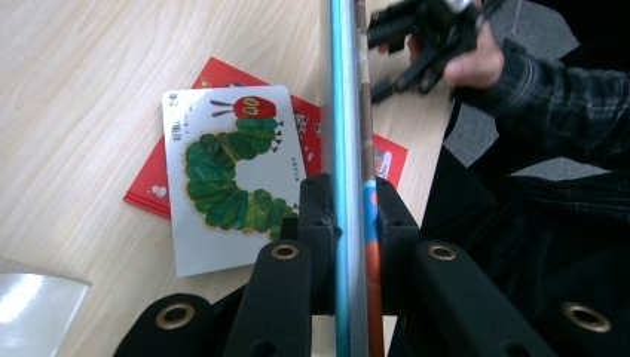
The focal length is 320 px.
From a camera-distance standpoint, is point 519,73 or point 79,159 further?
point 519,73

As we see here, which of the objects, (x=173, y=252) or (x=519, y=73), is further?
(x=519, y=73)

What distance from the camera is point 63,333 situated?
0.858 ft

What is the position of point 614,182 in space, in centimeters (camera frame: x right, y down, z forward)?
(34.8, 0.4, 37.2)

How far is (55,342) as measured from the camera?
0.849ft

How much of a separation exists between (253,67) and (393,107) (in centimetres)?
17.5

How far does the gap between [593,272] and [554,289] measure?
41mm

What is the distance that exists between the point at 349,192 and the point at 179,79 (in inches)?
12.73

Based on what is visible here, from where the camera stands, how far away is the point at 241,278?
30.6 cm

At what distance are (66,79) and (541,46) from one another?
1816mm

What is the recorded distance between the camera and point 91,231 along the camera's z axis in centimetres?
28.7

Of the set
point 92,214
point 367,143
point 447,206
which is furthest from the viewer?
point 447,206

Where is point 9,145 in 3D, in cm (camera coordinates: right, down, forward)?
(-27.7, -3.1, 29.1)

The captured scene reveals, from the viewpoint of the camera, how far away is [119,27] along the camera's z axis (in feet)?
1.136

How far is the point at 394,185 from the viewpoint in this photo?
1.183 feet

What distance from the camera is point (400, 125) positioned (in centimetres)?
39.6

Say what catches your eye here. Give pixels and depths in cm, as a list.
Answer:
- red book (152, 185): 30.0 cm
- white book (225, 185): 30.7 cm

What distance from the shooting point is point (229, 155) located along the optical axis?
0.317m
